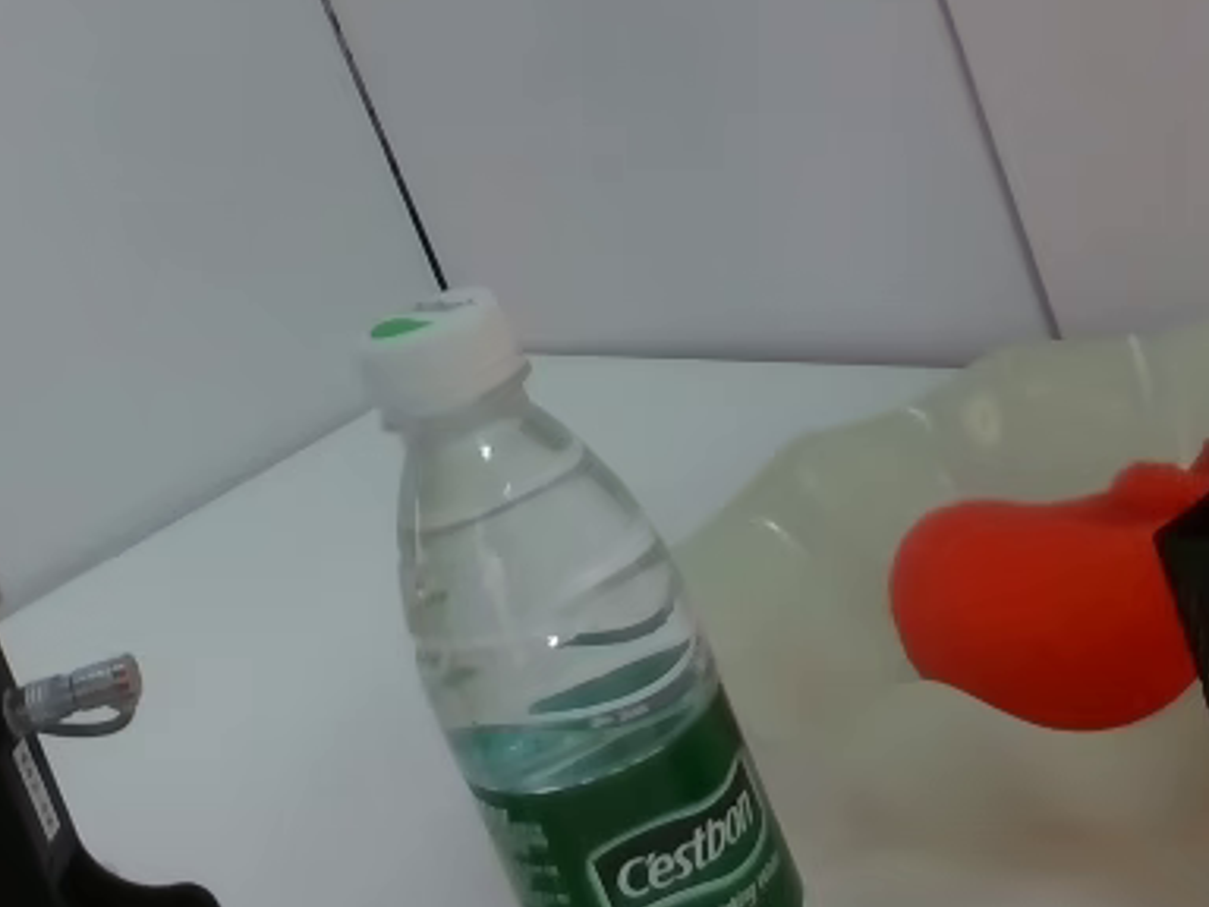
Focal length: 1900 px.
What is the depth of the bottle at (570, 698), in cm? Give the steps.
True span ~ 5.8 cm
Opposite edges: (450, 749), (706, 642)
Span in pixels = sqrt((706 - 450)**2 + (749 - 642)**2) = 277 px
Depth = focal length * true span / span in pixels = 1900 * 5.8 / 277 = 39.8 cm
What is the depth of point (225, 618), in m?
0.817
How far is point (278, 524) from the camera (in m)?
0.912
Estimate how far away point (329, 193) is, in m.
1.036
